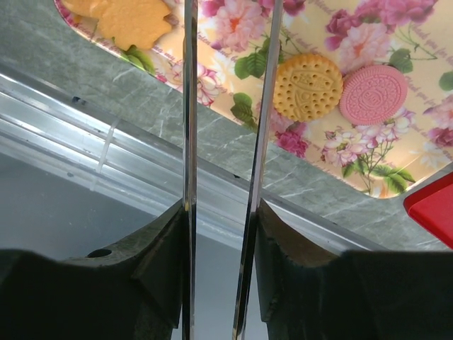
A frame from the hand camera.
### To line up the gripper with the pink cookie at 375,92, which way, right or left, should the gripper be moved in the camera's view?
Right.

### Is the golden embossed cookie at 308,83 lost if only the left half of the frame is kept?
Yes.

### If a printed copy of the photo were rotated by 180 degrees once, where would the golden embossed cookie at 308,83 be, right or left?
Left.

